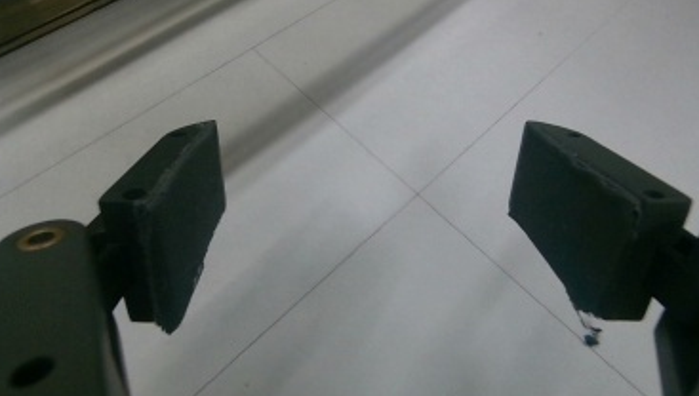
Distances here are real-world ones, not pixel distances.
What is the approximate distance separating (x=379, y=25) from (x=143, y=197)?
0.141m

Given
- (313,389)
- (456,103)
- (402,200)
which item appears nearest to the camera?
(313,389)

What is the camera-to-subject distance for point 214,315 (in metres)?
0.121

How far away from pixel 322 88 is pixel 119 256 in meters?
0.109

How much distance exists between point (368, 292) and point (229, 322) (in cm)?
4.2

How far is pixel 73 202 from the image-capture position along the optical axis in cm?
13.5

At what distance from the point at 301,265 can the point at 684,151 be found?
14.8 centimetres

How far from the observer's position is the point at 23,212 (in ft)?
0.433

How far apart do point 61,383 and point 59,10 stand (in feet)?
0.572

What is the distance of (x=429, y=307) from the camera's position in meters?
0.125

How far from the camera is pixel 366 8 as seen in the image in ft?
0.603

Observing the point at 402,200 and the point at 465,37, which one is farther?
the point at 465,37

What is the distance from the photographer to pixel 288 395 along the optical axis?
112mm

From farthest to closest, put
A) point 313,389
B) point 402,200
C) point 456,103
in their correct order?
1. point 456,103
2. point 402,200
3. point 313,389

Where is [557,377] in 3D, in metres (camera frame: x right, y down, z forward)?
(0.058, 0.051, 0.118)

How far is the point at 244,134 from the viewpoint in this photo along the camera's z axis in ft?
0.493

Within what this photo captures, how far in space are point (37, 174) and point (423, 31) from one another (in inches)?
6.24

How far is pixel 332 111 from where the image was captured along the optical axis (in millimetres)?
157

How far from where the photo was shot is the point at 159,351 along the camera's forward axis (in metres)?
0.116

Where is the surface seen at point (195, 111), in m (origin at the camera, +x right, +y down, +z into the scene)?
(-0.058, -0.033, 0.154)

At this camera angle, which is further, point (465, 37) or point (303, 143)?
point (465, 37)

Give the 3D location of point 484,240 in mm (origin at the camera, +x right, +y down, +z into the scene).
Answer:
(44, 14, 136)

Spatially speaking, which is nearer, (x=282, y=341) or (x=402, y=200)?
(x=282, y=341)
